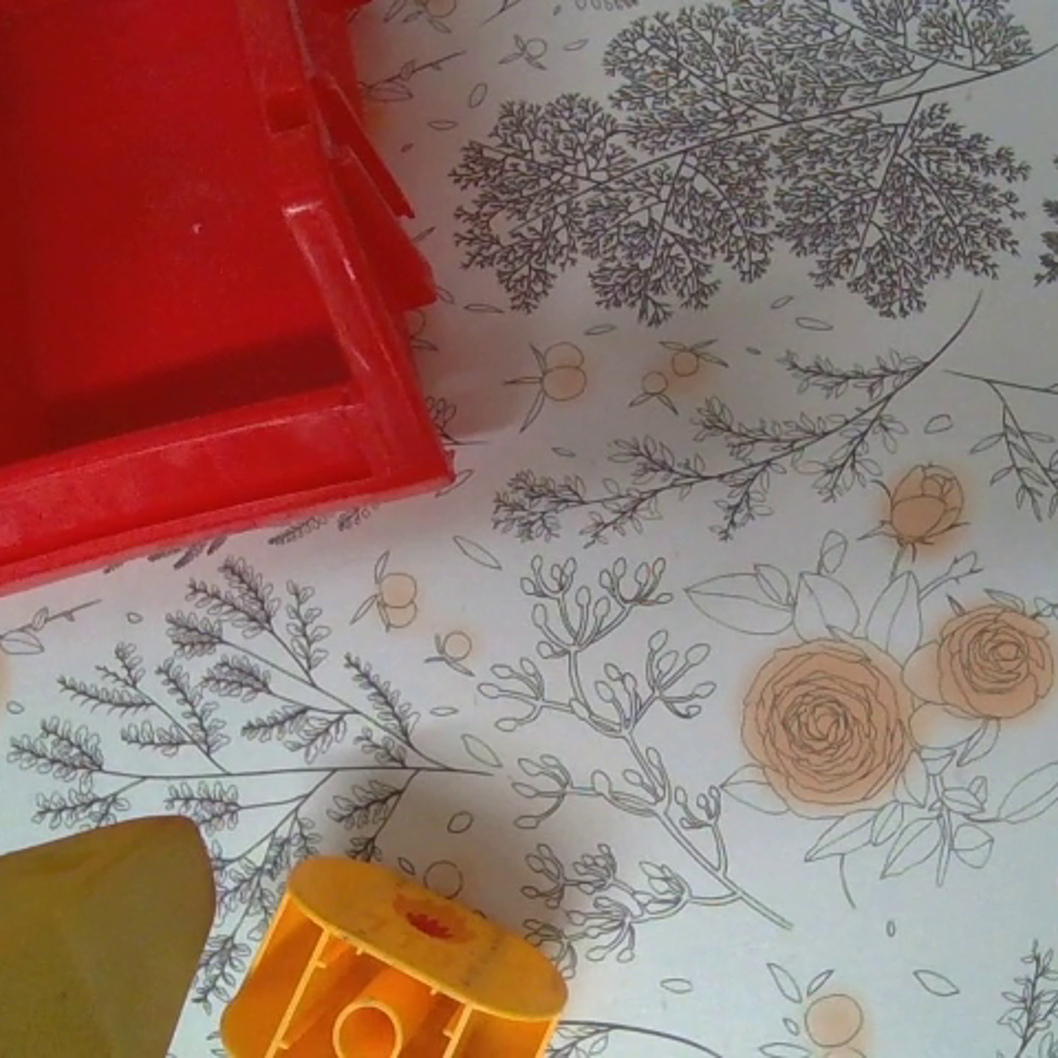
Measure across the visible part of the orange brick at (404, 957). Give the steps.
Actual size: about 6.0 cm
Opposite edges: (256, 957), (545, 957)
Size in the image = 545 - 256 = 289 px
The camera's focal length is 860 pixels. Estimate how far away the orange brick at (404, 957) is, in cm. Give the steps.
Distance = focal length * actual size / size in the image = 860 * 6.0 / 289 = 17.9 cm
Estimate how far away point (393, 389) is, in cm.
16.8
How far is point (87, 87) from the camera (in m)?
0.235
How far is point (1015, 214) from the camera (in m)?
0.213
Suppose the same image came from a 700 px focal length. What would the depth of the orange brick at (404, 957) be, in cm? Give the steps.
Distance = focal length * actual size / size in the image = 700 * 6.0 / 289 = 14.5 cm
